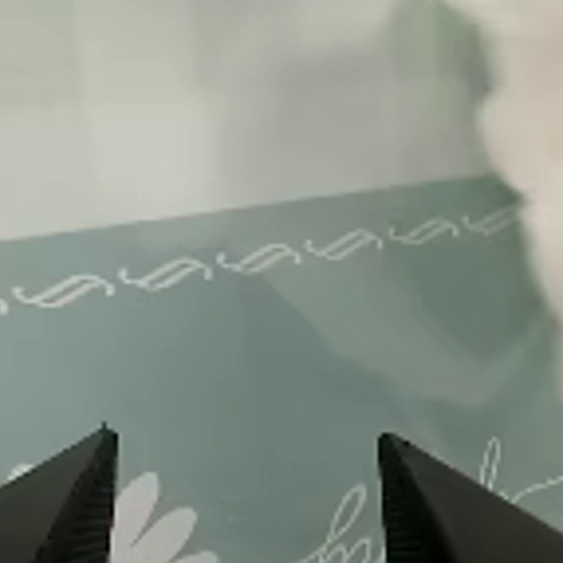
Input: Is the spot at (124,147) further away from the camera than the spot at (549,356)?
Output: No.
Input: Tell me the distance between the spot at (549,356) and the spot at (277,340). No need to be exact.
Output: 13 centimeters.
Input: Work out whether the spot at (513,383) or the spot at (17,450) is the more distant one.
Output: The spot at (513,383).
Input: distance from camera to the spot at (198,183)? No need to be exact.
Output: 33 centimeters.
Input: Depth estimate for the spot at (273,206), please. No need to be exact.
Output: 34 centimeters.
